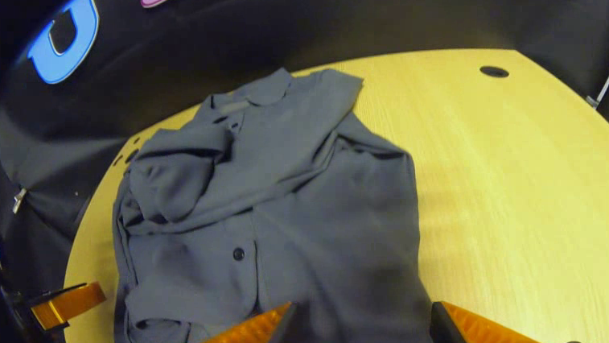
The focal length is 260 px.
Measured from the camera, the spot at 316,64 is 54.5 cm away.
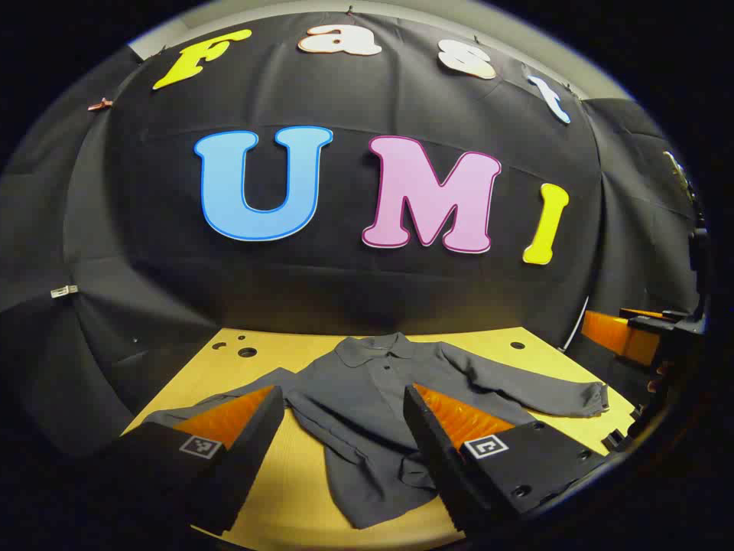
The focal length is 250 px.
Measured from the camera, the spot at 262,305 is 65.0 cm away.
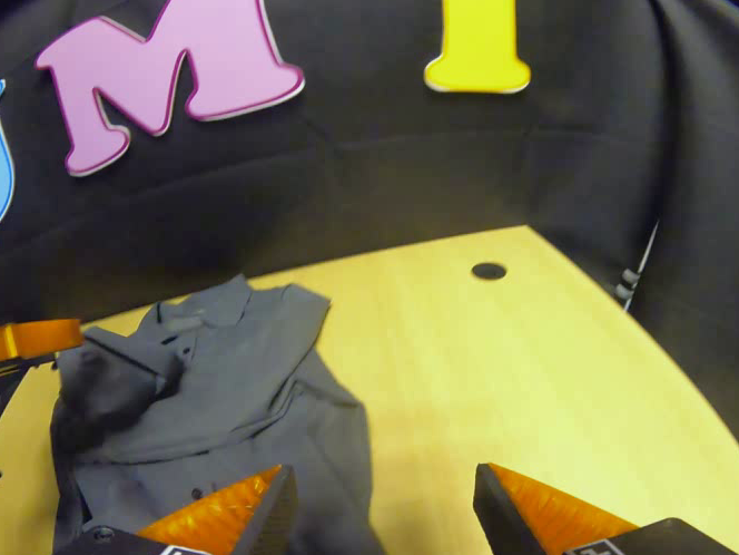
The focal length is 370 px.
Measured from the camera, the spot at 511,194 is 60.4 cm away.
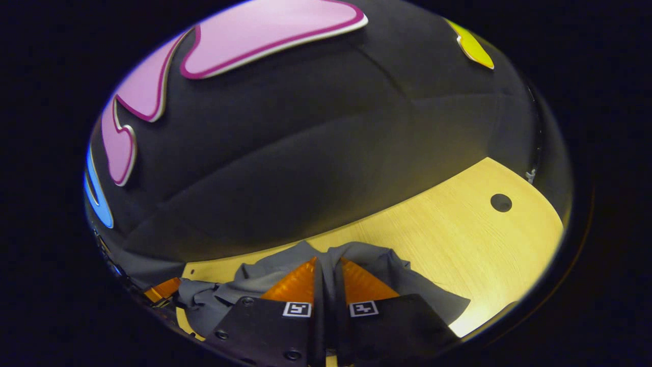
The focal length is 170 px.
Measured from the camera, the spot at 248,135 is 14.2 cm away.
